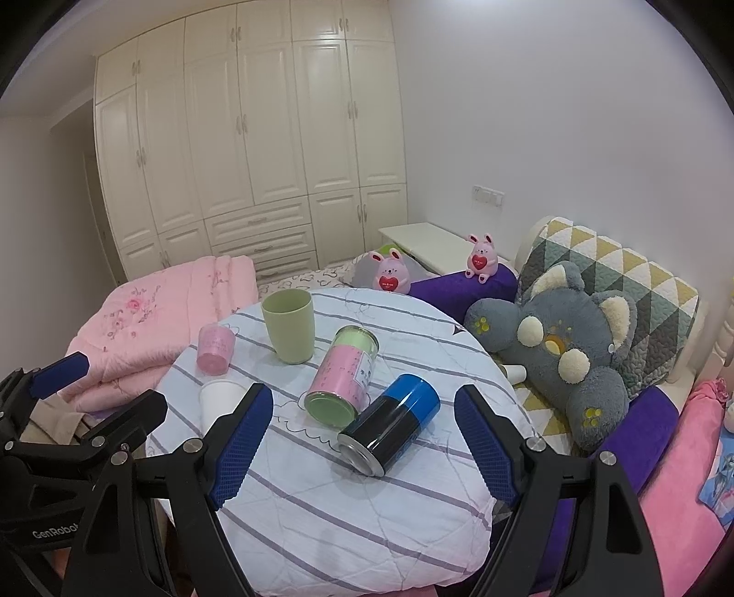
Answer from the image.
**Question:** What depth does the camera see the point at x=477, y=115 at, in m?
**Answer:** 1.13

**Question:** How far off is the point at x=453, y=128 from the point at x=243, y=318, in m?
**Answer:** 1.57

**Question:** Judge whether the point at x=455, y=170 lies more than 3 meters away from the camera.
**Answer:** no

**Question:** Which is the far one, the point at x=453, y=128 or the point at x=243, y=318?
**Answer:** point at x=453, y=128

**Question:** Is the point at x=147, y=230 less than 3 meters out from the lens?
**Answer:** yes

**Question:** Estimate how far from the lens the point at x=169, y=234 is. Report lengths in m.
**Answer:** 1.69

